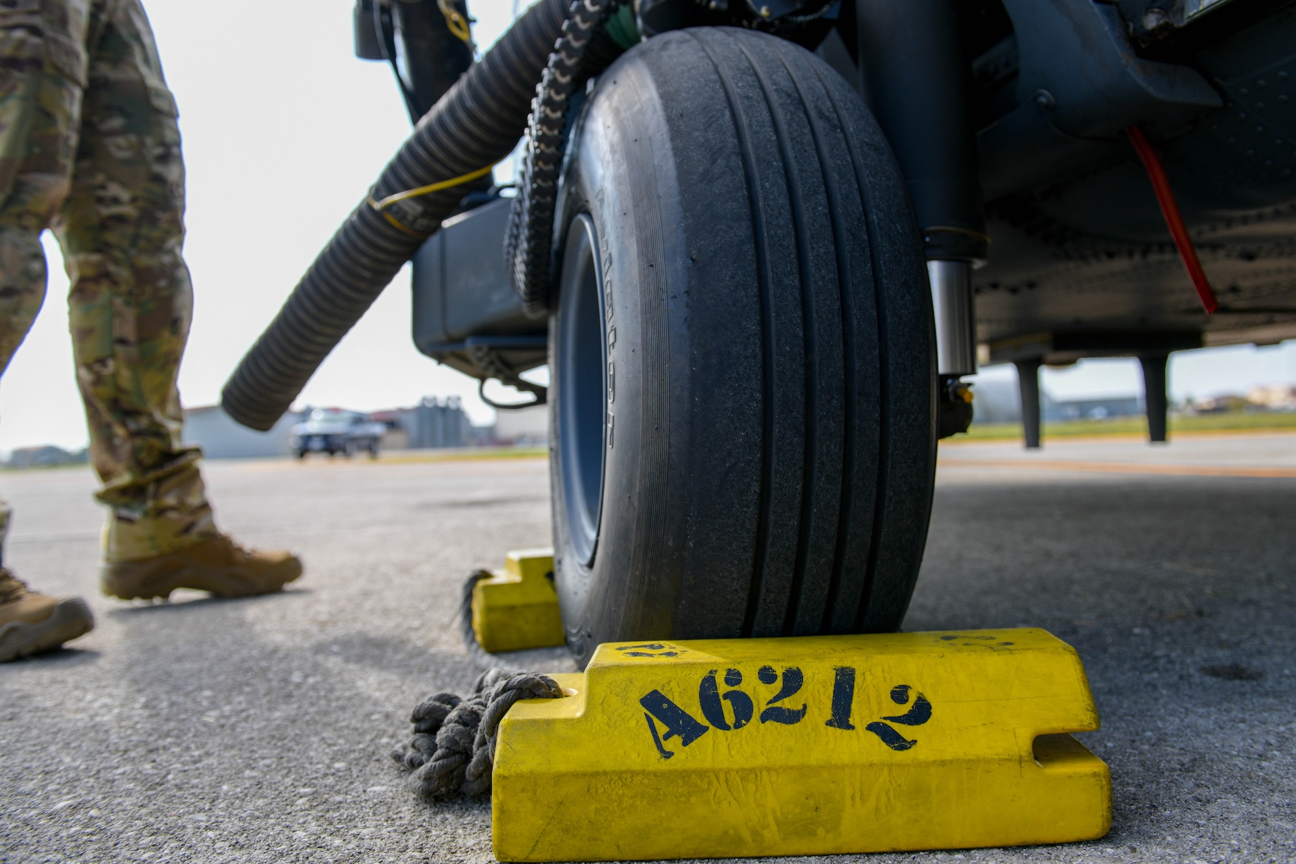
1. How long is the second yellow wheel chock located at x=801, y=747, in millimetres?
430 millimetres
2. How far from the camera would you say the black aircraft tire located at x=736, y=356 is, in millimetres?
816 millimetres
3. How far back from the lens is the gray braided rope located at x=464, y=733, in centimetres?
84.7 centimetres
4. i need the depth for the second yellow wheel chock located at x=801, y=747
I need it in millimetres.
748 millimetres
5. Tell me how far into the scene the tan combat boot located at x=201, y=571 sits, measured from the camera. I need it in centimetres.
180.5 centimetres
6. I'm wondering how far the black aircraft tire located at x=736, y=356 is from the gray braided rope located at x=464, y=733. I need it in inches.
14.7 inches
